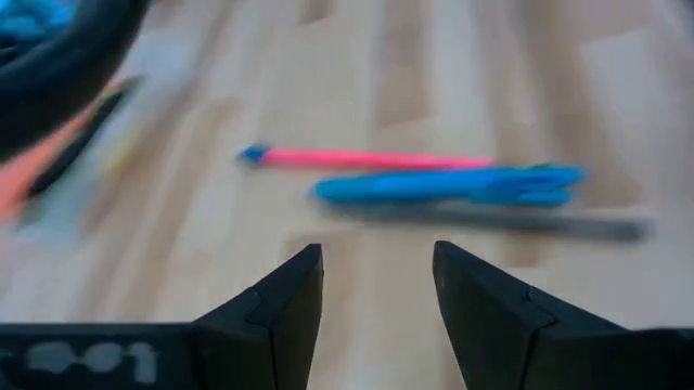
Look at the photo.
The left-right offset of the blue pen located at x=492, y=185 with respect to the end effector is 2.3 inches to the right.
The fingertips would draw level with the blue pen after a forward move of 2.6 inches.
